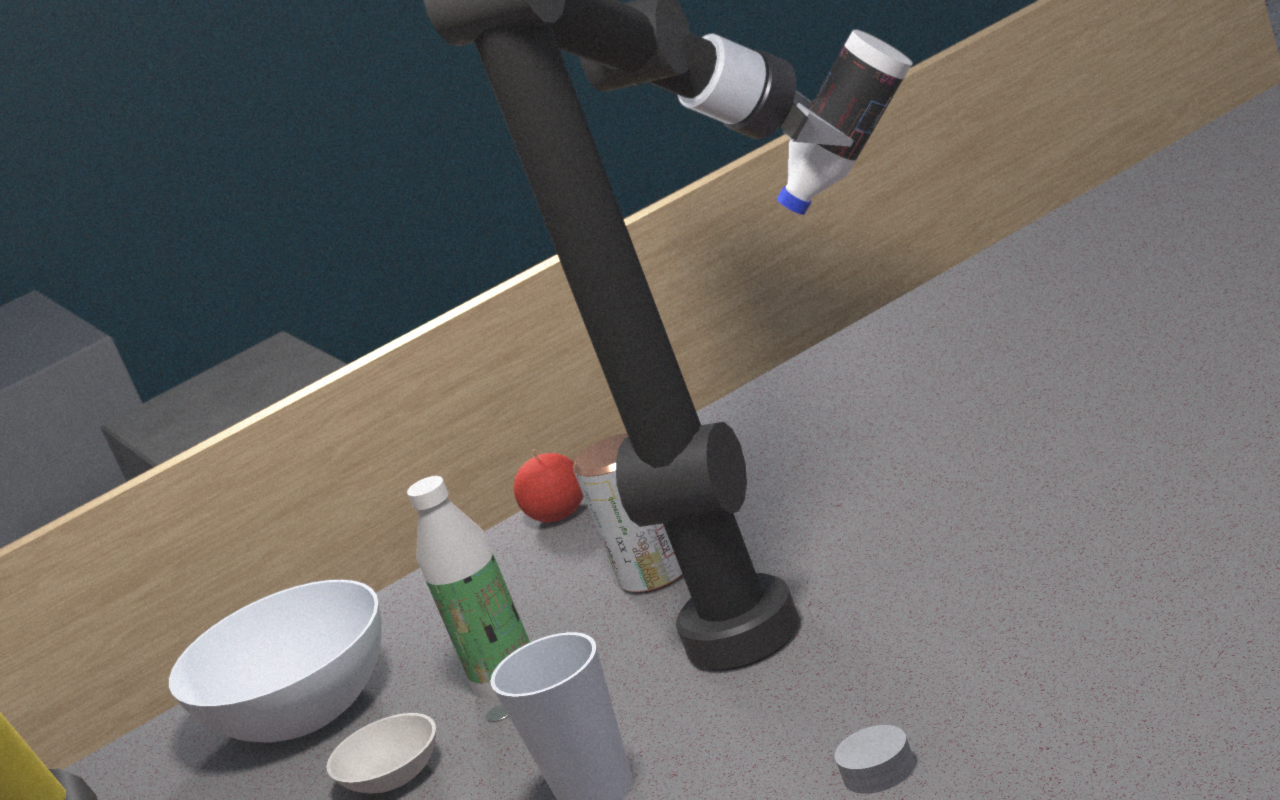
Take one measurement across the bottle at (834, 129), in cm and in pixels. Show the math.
Real span: about 17.8 cm
Edge pixels: (789, 209), (885, 43)
Apparent span = sqrt((885 - 789)^2 + (209 - 43)^2) = 192 px
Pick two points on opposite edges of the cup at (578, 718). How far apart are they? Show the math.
Real span: about 6.9 cm
Edge pixels: (520, 735), (613, 709)
Apparent span = sqrt((613 - 520)^2 + (735 - 709)^2) = 97 px
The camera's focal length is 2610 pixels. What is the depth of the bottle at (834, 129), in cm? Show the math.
Depth = focal length * real span / apparent span = 2610 * 17.8 / 192 = 242.0 cm
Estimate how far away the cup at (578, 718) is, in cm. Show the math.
Depth = focal length * real span / apparent span = 2610 * 6.9 / 97 = 185.7 cm
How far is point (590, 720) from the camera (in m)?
1.868
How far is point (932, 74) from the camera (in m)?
2.849
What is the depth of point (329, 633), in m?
2.256
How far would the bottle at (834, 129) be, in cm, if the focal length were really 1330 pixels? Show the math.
Depth = focal length * real span / apparent span = 1330 * 17.8 / 192 = 123.3 cm
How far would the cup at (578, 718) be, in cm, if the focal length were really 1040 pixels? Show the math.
Depth = focal length * real span / apparent span = 1040 * 6.9 / 97 = 74.0 cm
